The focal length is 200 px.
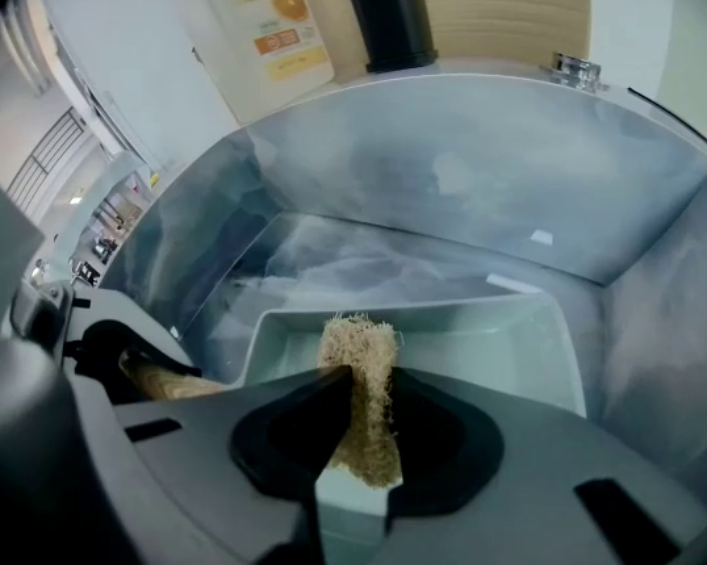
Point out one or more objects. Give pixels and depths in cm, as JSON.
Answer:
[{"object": "pan", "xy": [478, 344], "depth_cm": 11.6}]

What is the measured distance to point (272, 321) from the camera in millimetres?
151

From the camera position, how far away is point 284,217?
279mm

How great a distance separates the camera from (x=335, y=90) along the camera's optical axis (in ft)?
0.326

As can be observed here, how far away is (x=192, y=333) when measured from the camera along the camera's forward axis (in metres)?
0.220

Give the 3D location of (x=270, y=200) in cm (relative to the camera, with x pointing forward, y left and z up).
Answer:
(27.1, 12.5, 12.0)

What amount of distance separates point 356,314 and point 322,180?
136 millimetres

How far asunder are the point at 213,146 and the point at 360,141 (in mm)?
191

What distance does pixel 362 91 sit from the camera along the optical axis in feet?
0.292

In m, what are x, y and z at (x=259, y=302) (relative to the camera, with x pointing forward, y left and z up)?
(0.206, 0.102, -0.022)

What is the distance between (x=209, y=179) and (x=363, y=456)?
302mm

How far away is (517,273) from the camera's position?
13.0cm

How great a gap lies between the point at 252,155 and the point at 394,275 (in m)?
0.214

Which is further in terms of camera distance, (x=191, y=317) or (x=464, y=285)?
(x=191, y=317)

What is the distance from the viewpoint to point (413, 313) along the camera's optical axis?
12.1cm

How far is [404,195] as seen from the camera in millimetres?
148

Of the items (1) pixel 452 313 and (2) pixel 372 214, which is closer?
(1) pixel 452 313

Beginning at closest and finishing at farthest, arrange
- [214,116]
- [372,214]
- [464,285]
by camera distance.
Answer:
[464,285]
[372,214]
[214,116]
